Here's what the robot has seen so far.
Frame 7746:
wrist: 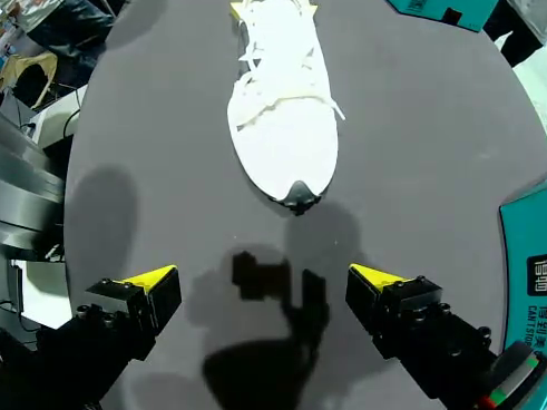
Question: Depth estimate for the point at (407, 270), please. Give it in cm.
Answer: 21.6

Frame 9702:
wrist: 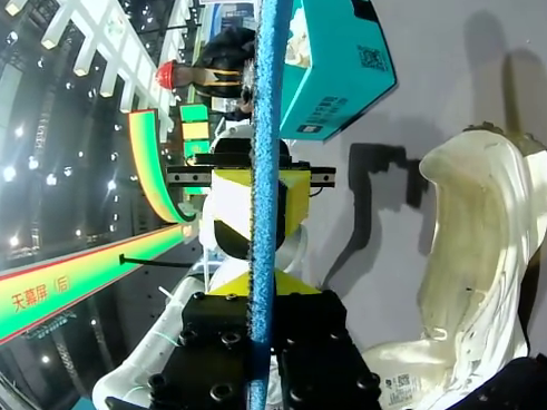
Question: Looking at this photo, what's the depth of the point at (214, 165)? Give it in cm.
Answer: 17.9

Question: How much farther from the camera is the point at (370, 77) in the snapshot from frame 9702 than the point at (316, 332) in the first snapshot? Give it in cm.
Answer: 8.2

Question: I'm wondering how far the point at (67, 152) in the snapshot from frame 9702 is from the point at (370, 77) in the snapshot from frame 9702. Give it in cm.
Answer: 637.7

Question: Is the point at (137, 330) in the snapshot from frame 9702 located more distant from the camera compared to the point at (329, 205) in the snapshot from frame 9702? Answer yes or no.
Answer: Yes.

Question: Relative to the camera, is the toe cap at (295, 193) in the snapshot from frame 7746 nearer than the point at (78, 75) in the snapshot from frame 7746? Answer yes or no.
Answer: Yes.

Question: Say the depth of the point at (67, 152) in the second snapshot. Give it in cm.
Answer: 397.4

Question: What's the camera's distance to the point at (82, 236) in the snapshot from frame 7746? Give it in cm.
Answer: 23.4

